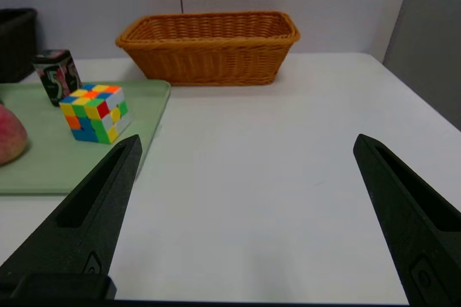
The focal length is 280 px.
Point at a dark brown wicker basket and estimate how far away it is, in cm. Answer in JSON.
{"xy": [1, 28], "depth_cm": 47.0}
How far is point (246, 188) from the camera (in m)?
0.286
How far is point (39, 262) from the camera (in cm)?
6.2
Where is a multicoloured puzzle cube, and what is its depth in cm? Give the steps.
Position in the image: (94, 107)
Edge pixels: (70, 127), (125, 100)
Size in the image = √((125 - 70)² + (127 - 100)²) = 61 px
True size ≈ 7.6 cm
Distance = focal length × true size / size in the image = 280 × 7.6 / 61 = 34.9 cm
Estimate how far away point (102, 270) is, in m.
0.079
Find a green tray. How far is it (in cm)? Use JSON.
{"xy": [48, 171], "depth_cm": 31.2}
